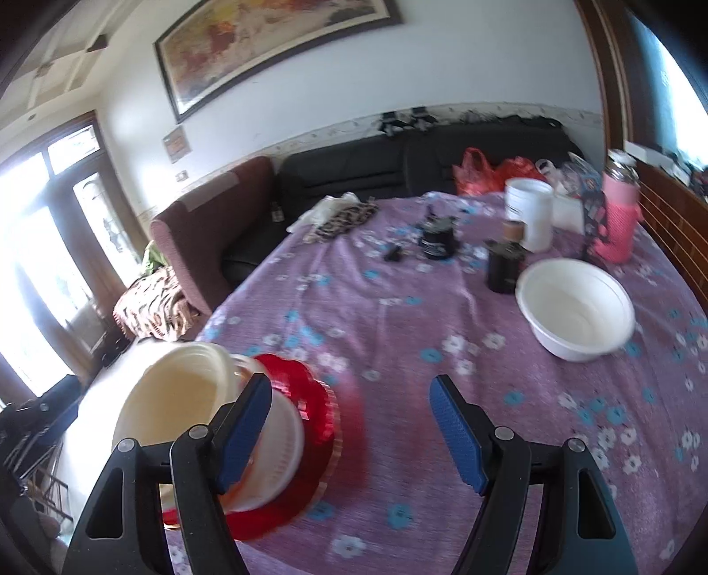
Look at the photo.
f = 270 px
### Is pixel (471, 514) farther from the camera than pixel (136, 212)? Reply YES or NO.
NO

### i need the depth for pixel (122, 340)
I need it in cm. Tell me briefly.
Maybe 206 cm.

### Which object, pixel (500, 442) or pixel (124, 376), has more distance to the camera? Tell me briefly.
Looks like pixel (124, 376).

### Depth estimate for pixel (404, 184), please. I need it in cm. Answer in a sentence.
That's 133 cm.

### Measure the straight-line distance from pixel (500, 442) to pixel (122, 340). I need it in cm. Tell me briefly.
About 311 cm apart.

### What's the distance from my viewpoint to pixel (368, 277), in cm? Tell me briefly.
Close to 43 cm.

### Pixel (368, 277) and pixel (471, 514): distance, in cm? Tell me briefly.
About 36 cm, straight-line.

